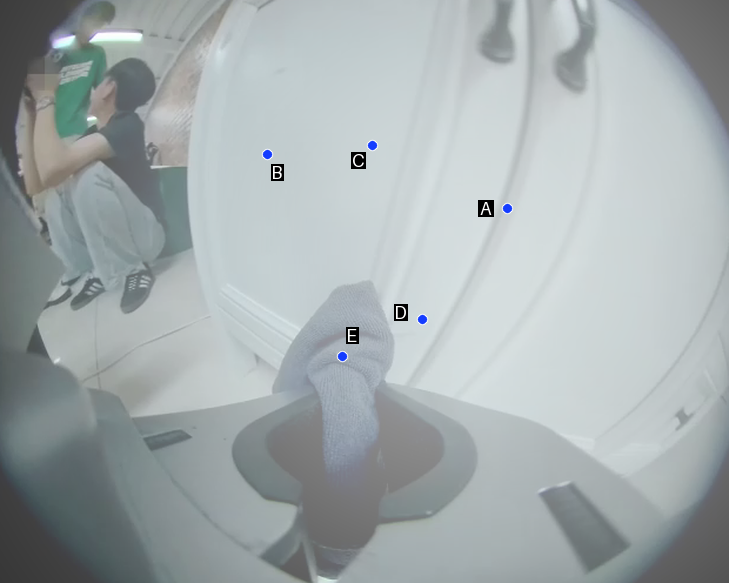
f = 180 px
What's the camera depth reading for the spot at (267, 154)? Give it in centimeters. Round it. 11 cm.
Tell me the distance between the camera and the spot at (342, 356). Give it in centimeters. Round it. 9 cm.
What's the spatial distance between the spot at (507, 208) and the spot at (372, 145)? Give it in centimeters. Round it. 8 cm.
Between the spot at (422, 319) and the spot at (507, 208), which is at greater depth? The spot at (422, 319).
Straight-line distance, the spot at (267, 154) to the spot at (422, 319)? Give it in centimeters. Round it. 17 cm.
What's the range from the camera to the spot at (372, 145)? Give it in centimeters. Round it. 8 cm.
